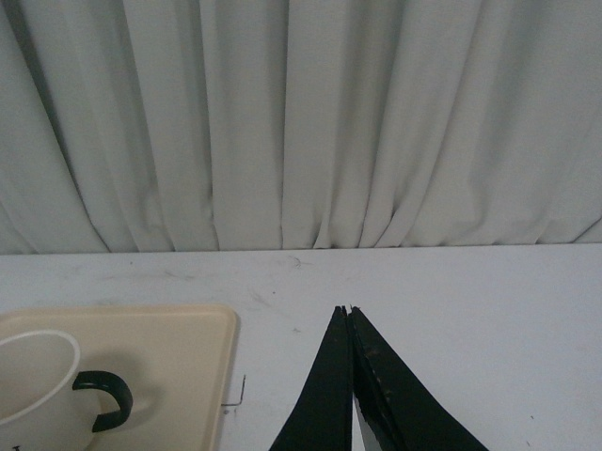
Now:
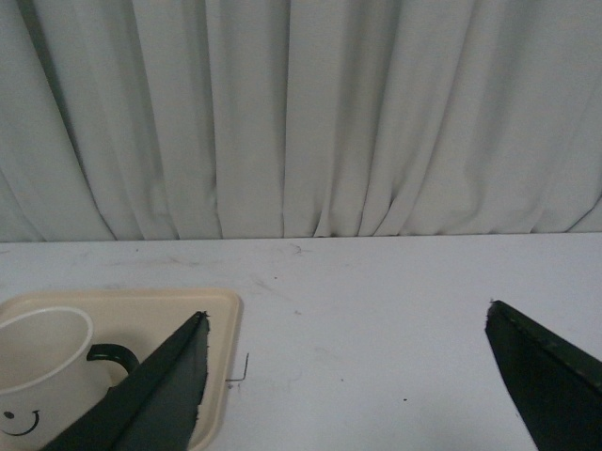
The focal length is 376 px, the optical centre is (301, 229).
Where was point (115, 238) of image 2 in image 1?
[108, 250]
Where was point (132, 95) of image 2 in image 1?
[124, 104]
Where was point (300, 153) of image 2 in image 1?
[299, 164]
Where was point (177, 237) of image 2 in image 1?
[172, 249]
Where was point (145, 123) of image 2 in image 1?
[138, 133]
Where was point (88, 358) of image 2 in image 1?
[74, 387]
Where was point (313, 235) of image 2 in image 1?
[313, 246]
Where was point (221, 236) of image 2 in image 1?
[218, 248]
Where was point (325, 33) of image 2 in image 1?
[325, 40]
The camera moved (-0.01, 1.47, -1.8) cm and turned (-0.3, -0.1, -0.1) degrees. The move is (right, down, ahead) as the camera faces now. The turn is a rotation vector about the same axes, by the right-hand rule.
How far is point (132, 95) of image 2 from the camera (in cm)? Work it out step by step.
In image 1: (124, 104)
Lens distortion: small
Without the rotation = (124, 104) rotated by (0.3, 0.1, 0.1) degrees = (125, 102)
Disparity in x = 125 - 132 = -7 px, too small to triangulate
Depth ≈ 46.5 cm
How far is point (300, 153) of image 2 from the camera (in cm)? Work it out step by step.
In image 1: (299, 164)
Lens distortion: small
Without the rotation = (299, 164) rotated by (0.3, 0.1, 0.1) degrees = (300, 162)
Disparity in y = 162 - 153 = 9 px, too small to triangulate
Depth ≈ 51.2 cm
